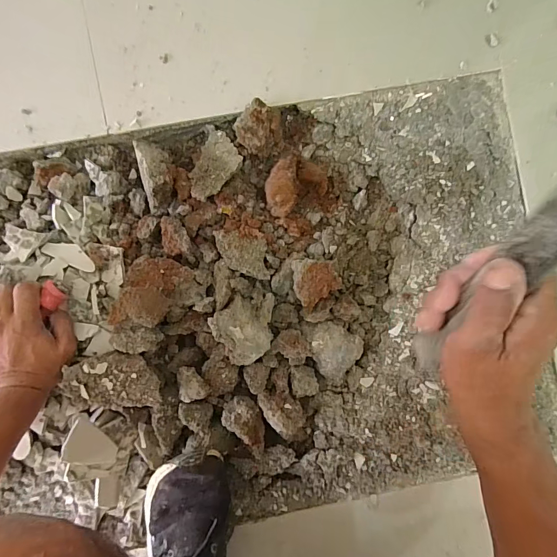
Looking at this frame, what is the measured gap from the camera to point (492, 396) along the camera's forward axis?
10.38 inches

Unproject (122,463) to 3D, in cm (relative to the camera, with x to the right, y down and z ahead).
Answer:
(-22.4, 26.4, 52.4)

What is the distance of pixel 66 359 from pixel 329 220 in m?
0.42

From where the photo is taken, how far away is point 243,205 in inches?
21.56

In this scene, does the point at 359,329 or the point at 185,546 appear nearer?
the point at 185,546

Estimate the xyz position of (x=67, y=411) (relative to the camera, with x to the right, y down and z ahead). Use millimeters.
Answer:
(-284, 179, 490)

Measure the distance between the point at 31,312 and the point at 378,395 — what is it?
0.49m

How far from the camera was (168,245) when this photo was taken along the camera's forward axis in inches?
20.71

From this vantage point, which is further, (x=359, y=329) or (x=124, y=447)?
(x=359, y=329)

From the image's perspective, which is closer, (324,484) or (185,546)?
(185,546)

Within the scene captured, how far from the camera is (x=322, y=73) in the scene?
0.55 metres

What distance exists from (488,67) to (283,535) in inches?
30.41

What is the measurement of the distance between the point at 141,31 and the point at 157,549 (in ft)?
2.39

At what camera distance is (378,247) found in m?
0.60

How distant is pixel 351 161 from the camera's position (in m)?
0.57

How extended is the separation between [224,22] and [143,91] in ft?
0.51

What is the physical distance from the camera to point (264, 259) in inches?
21.69

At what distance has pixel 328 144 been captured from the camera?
0.58 meters

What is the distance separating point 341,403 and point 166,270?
0.33m

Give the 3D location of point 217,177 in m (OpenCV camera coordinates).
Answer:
(-0.089, -0.146, 0.535)

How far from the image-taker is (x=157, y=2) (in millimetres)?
536
